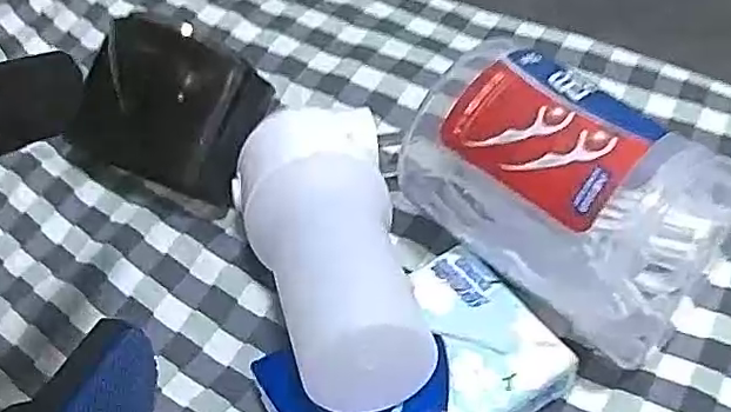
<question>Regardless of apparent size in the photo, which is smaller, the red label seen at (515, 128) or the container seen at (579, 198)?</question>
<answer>The red label.</answer>
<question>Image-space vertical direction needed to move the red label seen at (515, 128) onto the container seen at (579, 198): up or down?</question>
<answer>Down.</answer>
